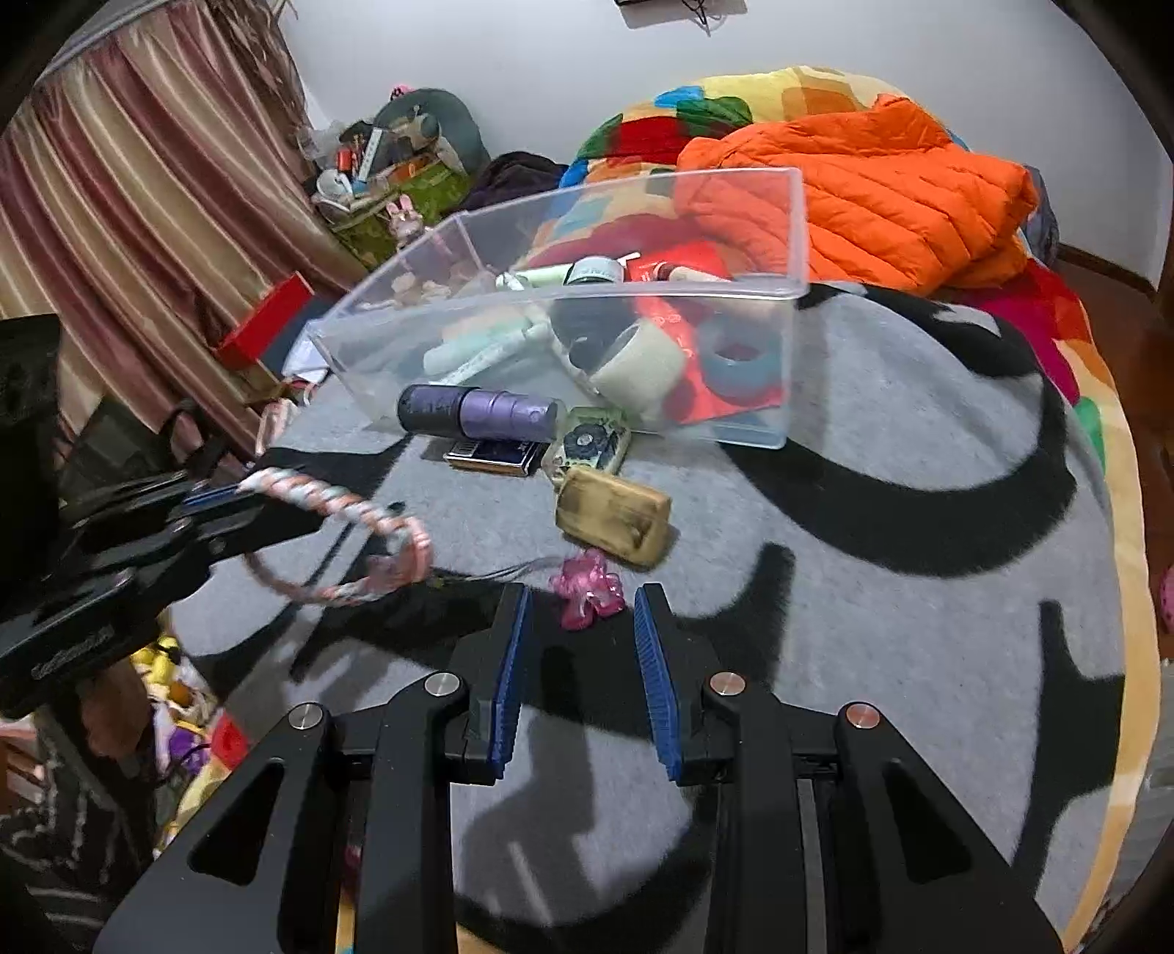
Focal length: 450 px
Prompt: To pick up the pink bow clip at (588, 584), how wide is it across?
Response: 2.0 cm

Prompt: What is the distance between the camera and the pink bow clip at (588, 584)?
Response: 15.0 cm

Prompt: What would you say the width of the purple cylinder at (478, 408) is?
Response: 2.4 cm

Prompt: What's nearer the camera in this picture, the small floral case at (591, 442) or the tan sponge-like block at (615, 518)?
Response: the tan sponge-like block

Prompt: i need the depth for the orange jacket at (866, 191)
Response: 31.5 cm

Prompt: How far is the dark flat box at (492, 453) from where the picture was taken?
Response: 20.7 cm

